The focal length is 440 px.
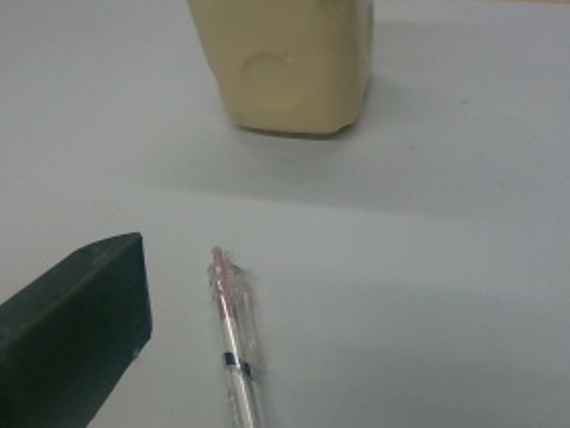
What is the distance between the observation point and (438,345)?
0.17m

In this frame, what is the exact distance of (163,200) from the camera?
25.1cm

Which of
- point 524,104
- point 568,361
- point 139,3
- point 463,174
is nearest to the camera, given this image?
point 568,361

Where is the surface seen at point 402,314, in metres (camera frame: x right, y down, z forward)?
(0.050, 0.043, 0.186)

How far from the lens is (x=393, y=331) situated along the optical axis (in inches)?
7.17

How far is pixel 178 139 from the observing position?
282 millimetres

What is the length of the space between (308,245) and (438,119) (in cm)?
11.5

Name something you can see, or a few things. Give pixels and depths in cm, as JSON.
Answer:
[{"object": "pen", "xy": [235, 359], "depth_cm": 18.3}]

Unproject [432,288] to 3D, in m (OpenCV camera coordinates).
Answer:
(0.066, 0.033, 0.191)

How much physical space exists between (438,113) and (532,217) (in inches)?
3.45

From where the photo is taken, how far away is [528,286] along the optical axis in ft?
0.60

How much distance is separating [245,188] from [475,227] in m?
0.12

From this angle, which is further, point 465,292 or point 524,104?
point 524,104

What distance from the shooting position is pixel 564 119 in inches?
9.59

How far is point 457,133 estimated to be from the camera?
0.816ft

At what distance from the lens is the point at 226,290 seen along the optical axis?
204mm

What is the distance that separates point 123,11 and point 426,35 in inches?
10.53

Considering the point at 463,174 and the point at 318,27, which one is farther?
the point at 463,174
